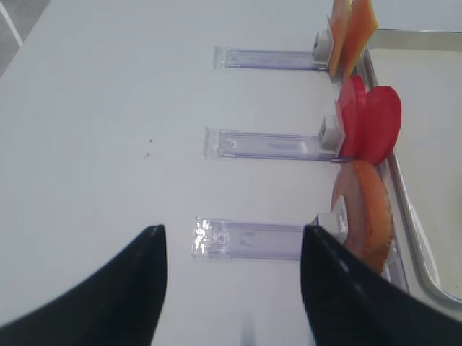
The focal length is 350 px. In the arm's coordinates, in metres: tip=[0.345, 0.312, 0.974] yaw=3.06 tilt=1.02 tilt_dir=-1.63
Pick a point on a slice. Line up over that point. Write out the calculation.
Slice: at (358, 182)
Spot straight below the gripper: (240, 343)
Gap right in the image ≈ 0.090 m
Gap up in the image ≈ 0.092 m
Image right, in the arm's axes = (cos(yaw), sin(yaw)) = (cos(3.06), sin(3.06)) = (-0.997, 0.082)
Image up, in the arm's axes = (-sin(yaw), cos(yaw)) = (-0.082, -0.997)
Move = gap right · image right + gap up · image up = 0.090 · (-0.997, 0.082) + 0.092 · (-0.082, -0.997) = (-0.097, -0.084) m
Goal = tip + move = (0.345, 0.312) + (-0.097, -0.084) = (0.248, 0.228) m
Distance to move = √((-0.097)² + (-0.084)²) = 0.128 m
Already lined up (within 0.02 m)? 0.128 ≥ 0.02, so no
